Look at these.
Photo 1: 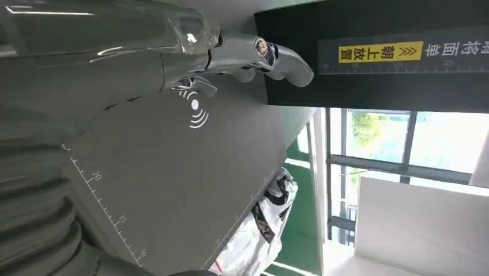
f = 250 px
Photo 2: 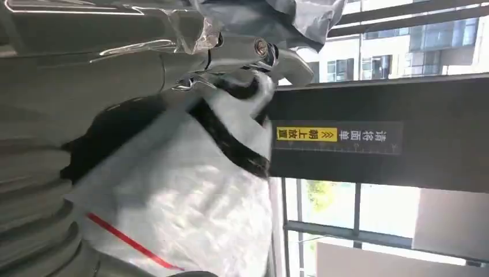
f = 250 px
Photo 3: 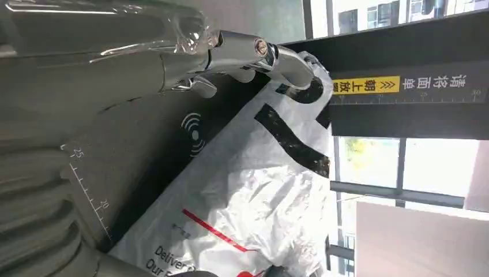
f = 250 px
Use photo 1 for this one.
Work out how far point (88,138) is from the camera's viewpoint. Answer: The camera is separated from point (88,138) by 7.2 inches.
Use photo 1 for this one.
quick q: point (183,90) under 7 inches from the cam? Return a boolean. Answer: False
